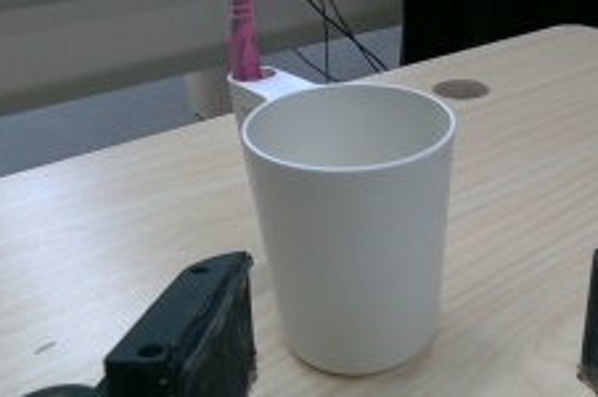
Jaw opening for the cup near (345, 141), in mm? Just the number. 67
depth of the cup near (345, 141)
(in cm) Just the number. 24.4
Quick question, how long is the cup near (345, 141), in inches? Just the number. 4.6
